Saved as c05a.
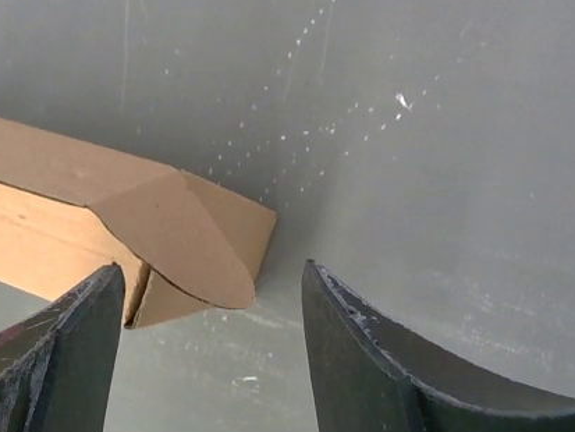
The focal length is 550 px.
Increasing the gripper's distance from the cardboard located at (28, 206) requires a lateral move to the right.
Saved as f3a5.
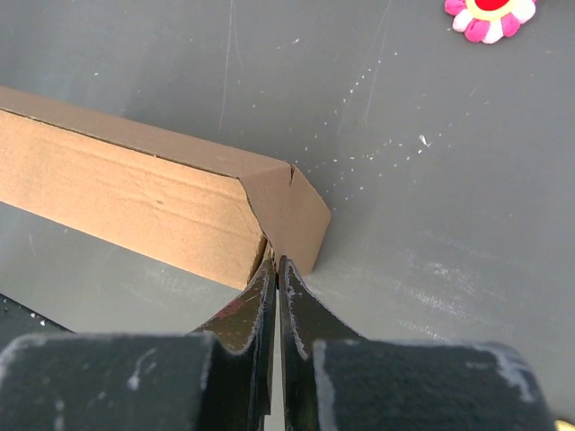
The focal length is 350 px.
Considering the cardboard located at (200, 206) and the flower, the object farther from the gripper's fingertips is the flower.
